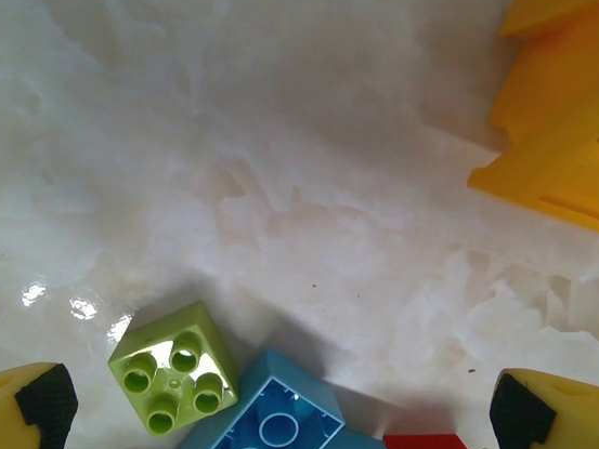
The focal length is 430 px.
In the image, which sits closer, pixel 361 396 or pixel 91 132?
pixel 91 132

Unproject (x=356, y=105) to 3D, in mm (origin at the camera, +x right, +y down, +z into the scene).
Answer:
(19, -39, 143)

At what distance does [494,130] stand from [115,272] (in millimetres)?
140

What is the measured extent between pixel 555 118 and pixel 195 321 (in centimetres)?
11.2

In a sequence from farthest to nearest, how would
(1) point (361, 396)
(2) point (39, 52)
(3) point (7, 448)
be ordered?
(1) point (361, 396)
(2) point (39, 52)
(3) point (7, 448)

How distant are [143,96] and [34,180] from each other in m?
0.045

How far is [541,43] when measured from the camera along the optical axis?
0.133 meters

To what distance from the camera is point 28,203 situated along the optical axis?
13.3 cm

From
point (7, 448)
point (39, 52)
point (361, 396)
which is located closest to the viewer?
point (7, 448)

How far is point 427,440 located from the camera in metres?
0.170

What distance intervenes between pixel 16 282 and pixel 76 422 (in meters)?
0.056

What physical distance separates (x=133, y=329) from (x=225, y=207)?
0.055 metres

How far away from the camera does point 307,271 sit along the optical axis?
15.2cm

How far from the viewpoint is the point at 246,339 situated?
0.505 feet

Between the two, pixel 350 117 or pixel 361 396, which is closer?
pixel 350 117

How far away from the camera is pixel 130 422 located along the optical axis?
154 millimetres

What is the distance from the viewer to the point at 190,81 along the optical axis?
134 mm

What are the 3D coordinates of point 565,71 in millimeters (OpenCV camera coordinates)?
(70, -40, 116)

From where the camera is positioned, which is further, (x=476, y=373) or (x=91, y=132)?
(x=476, y=373)

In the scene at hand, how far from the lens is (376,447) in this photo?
158 mm

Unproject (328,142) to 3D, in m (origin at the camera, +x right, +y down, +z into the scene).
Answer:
(0.010, -0.027, 0.144)

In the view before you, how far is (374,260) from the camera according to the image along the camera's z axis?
6.10 inches

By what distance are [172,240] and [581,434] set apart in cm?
11.8
